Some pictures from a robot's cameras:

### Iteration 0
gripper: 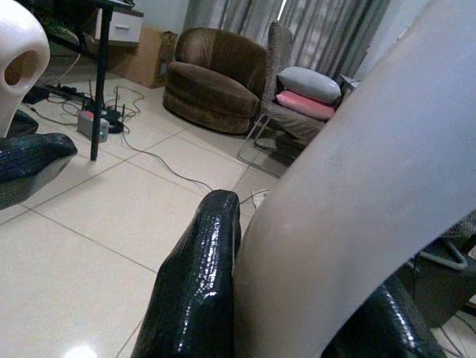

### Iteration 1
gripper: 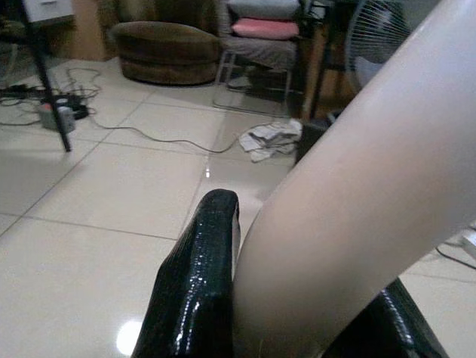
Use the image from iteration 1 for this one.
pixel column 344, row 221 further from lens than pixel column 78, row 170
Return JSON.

{"result": false}

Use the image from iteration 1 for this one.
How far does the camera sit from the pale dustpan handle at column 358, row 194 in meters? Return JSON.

{"result_m": 0.058}

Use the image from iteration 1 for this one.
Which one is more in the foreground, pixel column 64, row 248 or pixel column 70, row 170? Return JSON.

{"result": "pixel column 64, row 248"}

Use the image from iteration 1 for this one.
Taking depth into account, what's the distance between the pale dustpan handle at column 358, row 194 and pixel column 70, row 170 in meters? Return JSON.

{"result_m": 1.266}

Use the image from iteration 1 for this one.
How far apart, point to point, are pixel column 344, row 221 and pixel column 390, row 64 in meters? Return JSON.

{"result_m": 0.032}

